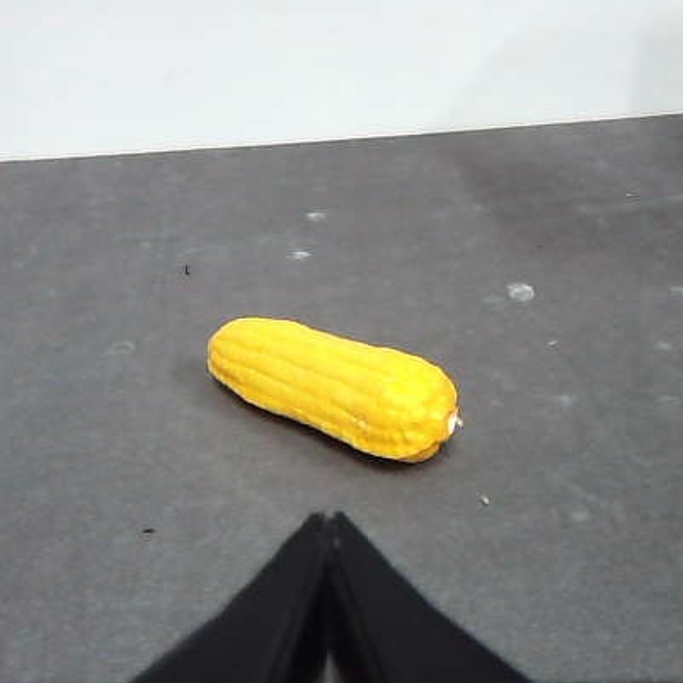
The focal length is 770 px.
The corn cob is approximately 42mm in width.
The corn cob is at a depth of 321mm.
